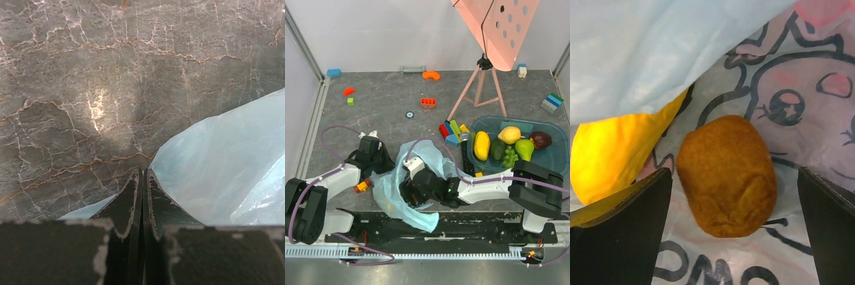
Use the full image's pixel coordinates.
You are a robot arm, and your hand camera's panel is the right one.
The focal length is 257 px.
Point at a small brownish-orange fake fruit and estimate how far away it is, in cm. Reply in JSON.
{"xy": [727, 174], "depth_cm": 14.6}
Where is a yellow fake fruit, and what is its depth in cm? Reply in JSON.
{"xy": [614, 149], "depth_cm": 14.9}
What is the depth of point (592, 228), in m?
0.069
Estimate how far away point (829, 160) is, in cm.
15.8
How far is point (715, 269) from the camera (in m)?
0.182
